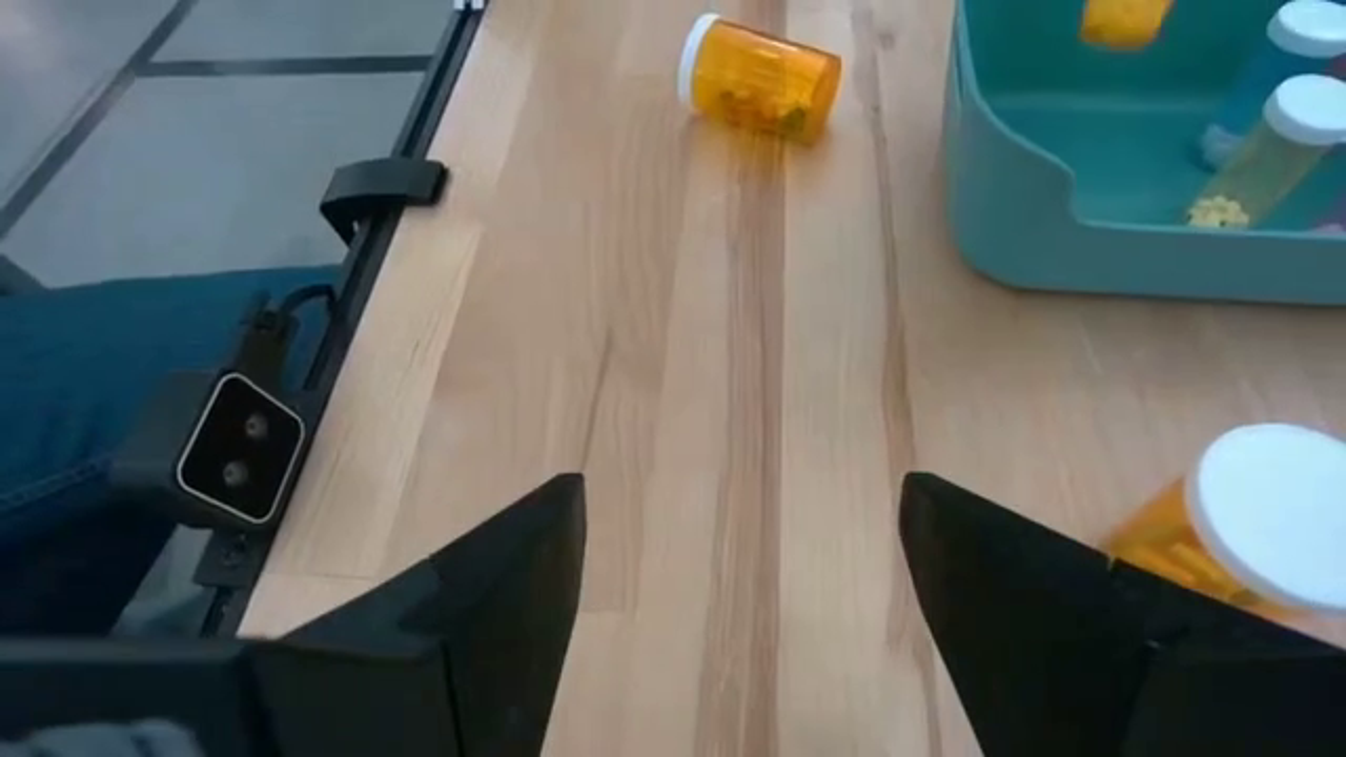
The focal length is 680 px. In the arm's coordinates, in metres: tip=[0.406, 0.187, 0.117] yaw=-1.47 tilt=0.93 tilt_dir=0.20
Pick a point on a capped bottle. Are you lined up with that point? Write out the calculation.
Capped bottle: at (1241, 528)
Spot straight below the gripper: (761, 649)
Error right in the picture ≈ 0.113 m
Error up in the picture ≈ 0.012 m
Picture right, in the arm's axes = (cos(yaw), sin(yaw)) = (cos(-1.47), sin(-1.47)) = (0.101, -0.995)
Picture up, in the arm's axes = (-sin(yaw), cos(yaw)) = (0.995, 0.101)
Move = error right × picture right + error up × picture up = 0.113 × (0.101, -0.995) + 0.012 × (0.995, 0.101) = (0.023, -0.111) m
Target = tip + move = (0.406, 0.187) + (0.023, -0.111) = (0.429, 0.076) m
Distance to move = √(0.023² + (-0.111)²) = 0.113 m
Lined up (within 0.02 m)? 0.113 ≥ 0.02, so no
